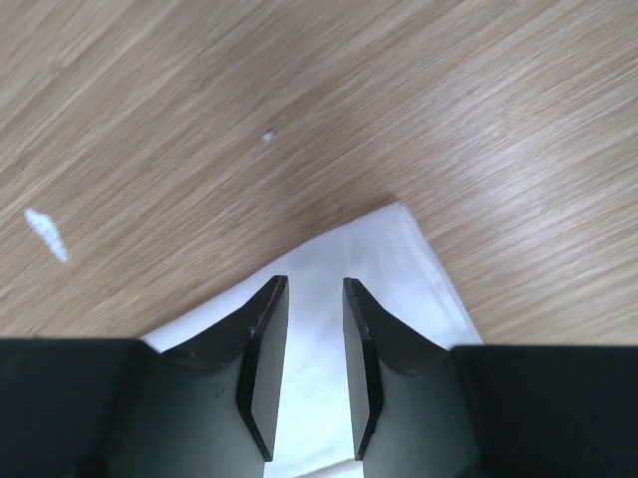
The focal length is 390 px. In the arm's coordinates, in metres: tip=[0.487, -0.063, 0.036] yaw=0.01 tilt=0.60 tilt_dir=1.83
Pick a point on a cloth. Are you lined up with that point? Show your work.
Cloth: pixel (382, 249)
Where the gripper would land if lowered straight down: (321, 267)
Offset right in the image ≈ 0.025 m
Offset up in the image ≈ 0.010 m
Image right, in the arm's axes = (cos(yaw), sin(yaw)) = (cos(0.01), sin(0.01)) = (1.000, 0.010)
Image up, in the arm's axes = (-sin(yaw), cos(yaw)) = (-0.010, 1.000)
Move = offset right × image right + offset up × image up = 0.025 × (1.000, 0.010) + 0.010 × (-0.010, 1.000) = (0.025, 0.010) m
Goal = tip + move = (0.487, -0.063) + (0.025, 0.010) = (0.512, -0.053) m
Length of the move = √(0.025² + 0.010²) = 0.027 m
Lined up (within 0.02 m)? 0.027 ≥ 0.02, so no
